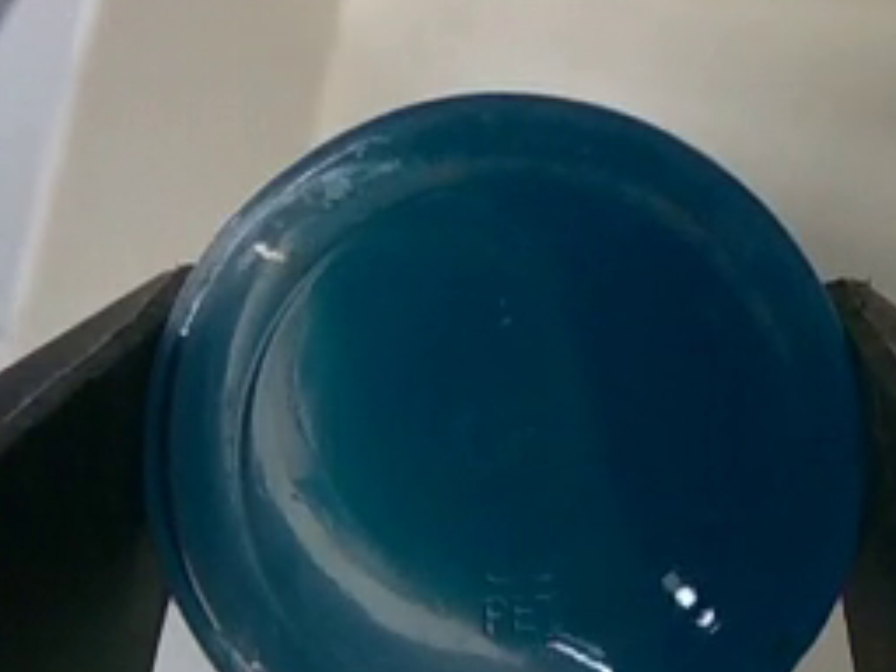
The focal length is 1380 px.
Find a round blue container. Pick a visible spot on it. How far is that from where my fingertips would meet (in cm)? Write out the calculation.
Where the fingertips would meet: at (520, 303), depth ≈ 14.9 cm
Round blue container: at (512, 418), depth ≈ 11.8 cm
Ahead = object depth - fingertip depth = 11.8 - 14.9 = -3.1 cm
Right of the fingertips ≈ 0.1 cm
Down from the fingertips ≈ 0.6 cm
Straight-line distance = sqrt(ahead^2 + right^2 + down^2) = sqrt((-3.1)^2 + 0.1^2 + 0.6^2) = 3.2 cm
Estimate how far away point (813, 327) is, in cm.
12.0
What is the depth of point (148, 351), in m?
0.120
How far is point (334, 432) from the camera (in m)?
0.118
